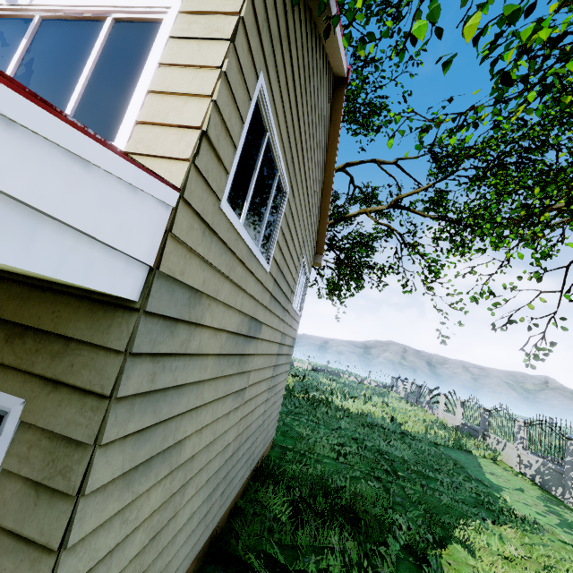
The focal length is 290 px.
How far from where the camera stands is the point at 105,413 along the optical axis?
5.16ft

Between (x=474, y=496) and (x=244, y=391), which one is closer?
(x=244, y=391)

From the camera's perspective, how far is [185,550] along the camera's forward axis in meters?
3.16

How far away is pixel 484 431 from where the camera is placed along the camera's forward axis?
16562 millimetres

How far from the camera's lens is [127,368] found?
1.65m

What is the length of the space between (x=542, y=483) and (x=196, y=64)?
17924 millimetres

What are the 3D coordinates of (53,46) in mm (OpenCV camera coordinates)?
(-1952, -2012, 2398)

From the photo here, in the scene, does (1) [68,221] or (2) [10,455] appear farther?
(2) [10,455]

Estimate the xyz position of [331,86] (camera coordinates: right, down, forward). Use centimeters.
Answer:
(103, -456, 652)

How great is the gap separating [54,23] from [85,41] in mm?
437

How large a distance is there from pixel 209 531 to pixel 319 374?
34.8m

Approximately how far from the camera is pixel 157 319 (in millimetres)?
1844

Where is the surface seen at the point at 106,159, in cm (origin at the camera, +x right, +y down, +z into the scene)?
(-79, -55, 125)

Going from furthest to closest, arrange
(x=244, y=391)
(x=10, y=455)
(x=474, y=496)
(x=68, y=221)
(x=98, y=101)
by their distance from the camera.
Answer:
(x=474, y=496) → (x=244, y=391) → (x=98, y=101) → (x=10, y=455) → (x=68, y=221)

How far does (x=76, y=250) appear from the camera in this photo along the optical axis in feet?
4.05

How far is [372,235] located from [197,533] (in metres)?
34.4

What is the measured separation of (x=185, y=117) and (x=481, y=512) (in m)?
11.0

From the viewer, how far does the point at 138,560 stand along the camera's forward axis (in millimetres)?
2201

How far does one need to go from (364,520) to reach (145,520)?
206 inches

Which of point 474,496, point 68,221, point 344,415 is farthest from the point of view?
point 344,415

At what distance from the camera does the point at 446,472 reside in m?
10.4

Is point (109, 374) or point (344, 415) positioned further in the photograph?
point (344, 415)

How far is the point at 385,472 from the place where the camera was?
905 cm
